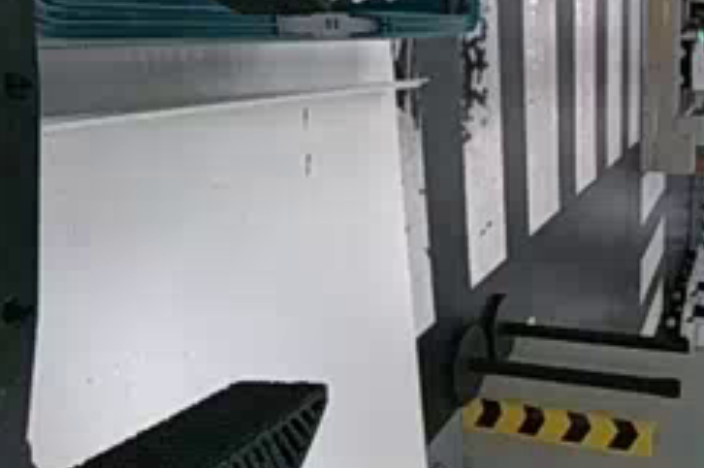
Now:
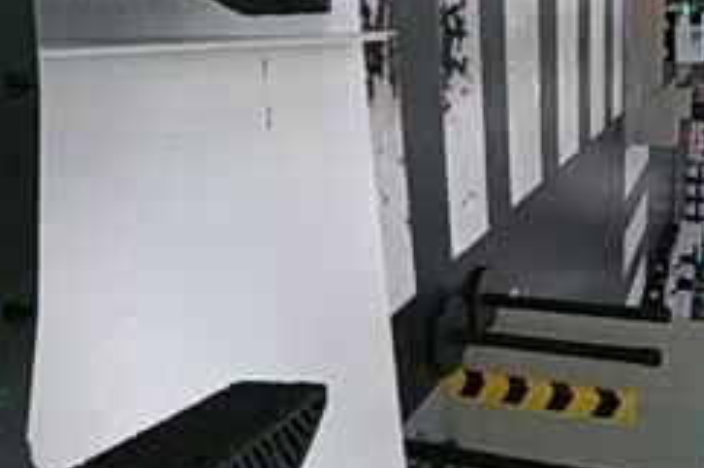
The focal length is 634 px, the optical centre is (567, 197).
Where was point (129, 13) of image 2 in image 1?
[185, 72]
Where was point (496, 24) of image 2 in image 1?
[515, 56]
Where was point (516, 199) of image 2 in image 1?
[533, 227]
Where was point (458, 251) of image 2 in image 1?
[476, 279]
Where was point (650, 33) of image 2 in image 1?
[666, 62]
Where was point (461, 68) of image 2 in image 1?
[481, 99]
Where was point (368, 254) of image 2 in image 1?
[397, 292]
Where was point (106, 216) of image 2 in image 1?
[160, 265]
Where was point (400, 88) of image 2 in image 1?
[421, 120]
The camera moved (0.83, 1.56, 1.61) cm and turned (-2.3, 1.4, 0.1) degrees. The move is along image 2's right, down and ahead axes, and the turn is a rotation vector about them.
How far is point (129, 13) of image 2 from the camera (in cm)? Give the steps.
Match in image 1: (185, 72)
Lens distortion: small
Without the rotation = (185, 72) rotated by (2.3, -1.4, -0.1) degrees = (160, 44)
Disparity in x = 160 - 129 = 31 px
Pixels from centre = 160 - 567 = -407 px
Depth = (focal length × move right - pixels from centre × move ahead) / disparity = (634 × 0.83 - (-407) × 1.61) / 31 = (526.22 - (-655.27)) / 31 = 1181.49 / 31 = 38.1 cm
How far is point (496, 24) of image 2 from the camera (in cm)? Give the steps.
Match in image 1: (515, 56)
Lens distortion: small
Without the rotation = (515, 56) rotated by (2.3, -1.4, -0.1) degrees = (499, 29)
Disparity in y = 29 - 24 = 5 px, too small to triangulate
Depth by eye ≈ 294.0 cm
